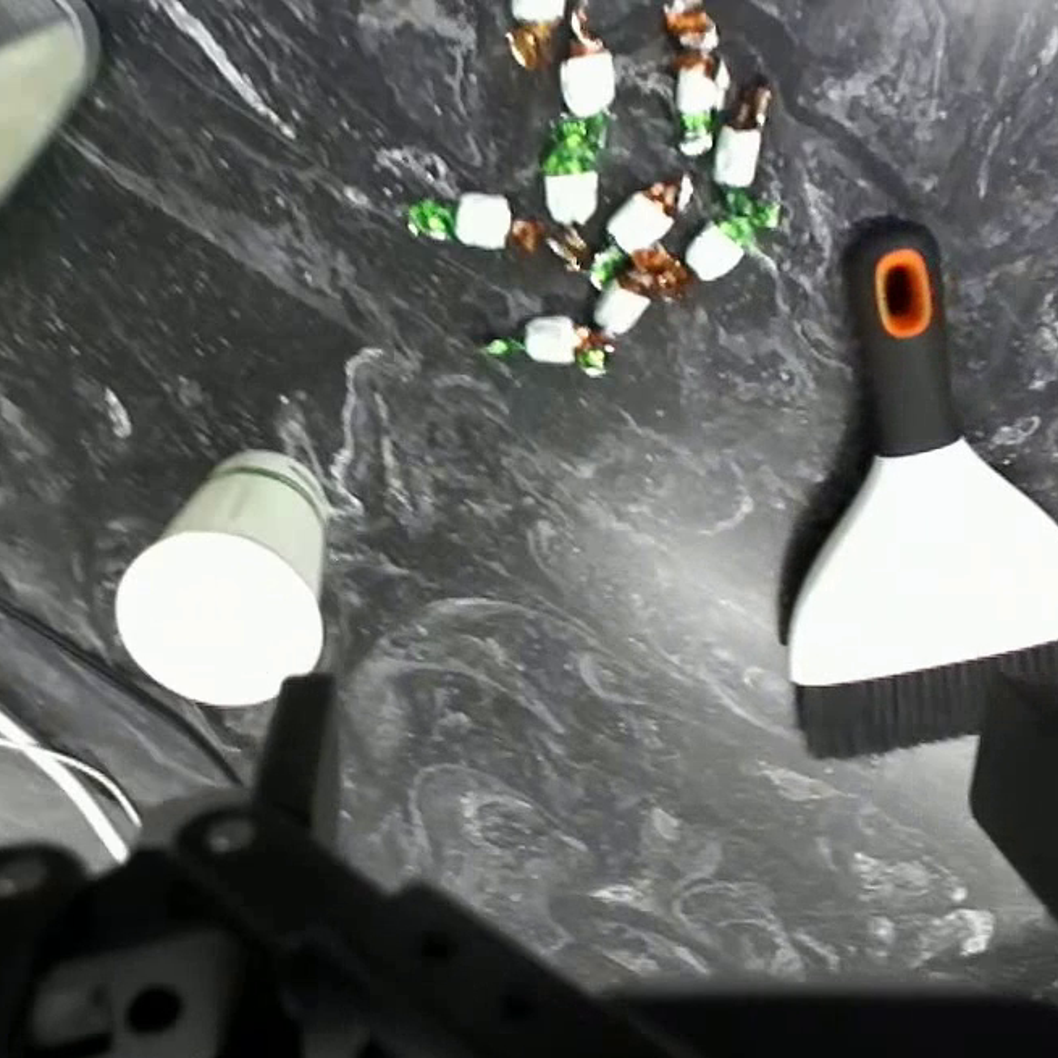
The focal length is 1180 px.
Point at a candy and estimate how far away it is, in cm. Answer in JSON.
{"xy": [734, 167], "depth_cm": 48.3}
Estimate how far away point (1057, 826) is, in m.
0.139
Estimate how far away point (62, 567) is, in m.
0.625
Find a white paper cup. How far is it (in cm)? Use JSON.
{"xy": [217, 608], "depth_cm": 50.2}
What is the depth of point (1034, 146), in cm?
49.1
